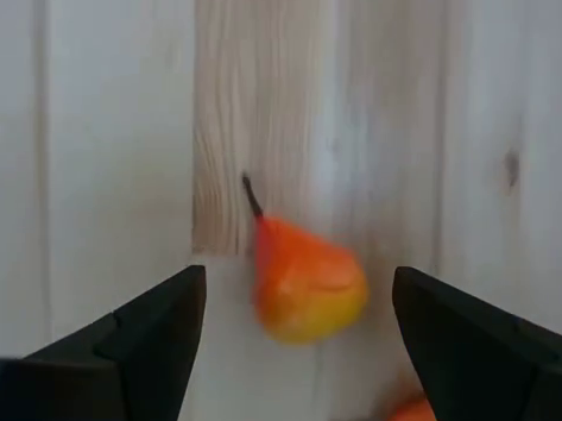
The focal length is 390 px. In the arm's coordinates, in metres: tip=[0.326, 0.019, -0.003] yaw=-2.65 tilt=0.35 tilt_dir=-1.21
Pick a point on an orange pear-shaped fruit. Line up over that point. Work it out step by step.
Orange pear-shaped fruit: at (313, 293)
Spot straight below the gripper: (303, 282)
Gap right in the picture ≈ 0.001 m
Gap up in the picture ≈ 0.000 m
Picture right, in the arm's axes = (cos(yaw), sin(yaw)) = (cos(-2.65), sin(-2.65)) = (-0.882, -0.472)
Picture up, in the arm's axes = (-sin(yaw), cos(yaw)) = (0.472, -0.882)
Move = gap right * picture right + gap up * picture up = 0.001 * (-0.882, -0.472) + 0.000 * (0.472, -0.882) = (-0.001, 0.000) m
New position = tip + move = (0.326, 0.019) + (-0.001, 0.000) = (0.325, 0.019) m
Length of the move = sqrt((-0.001)^2 + 0.000^2) = 0.001 m
Lined up already (within 0.02 m)? 0.001 < 0.02, so yes
